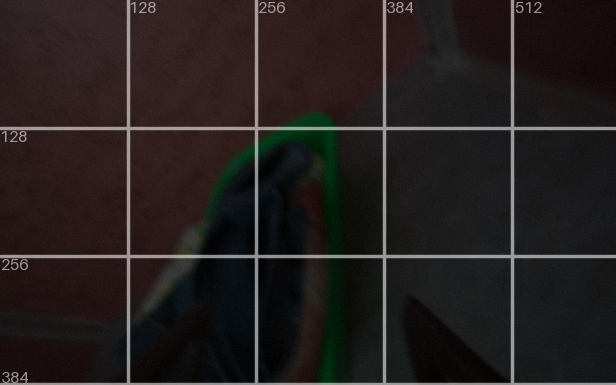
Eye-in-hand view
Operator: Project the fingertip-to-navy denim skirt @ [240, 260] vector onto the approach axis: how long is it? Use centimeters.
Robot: Approximately 10.7 cm.
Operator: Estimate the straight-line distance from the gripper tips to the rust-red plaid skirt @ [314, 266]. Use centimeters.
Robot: Approximately 8.3 cm.
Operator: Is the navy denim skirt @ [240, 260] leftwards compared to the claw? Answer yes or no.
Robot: Yes.
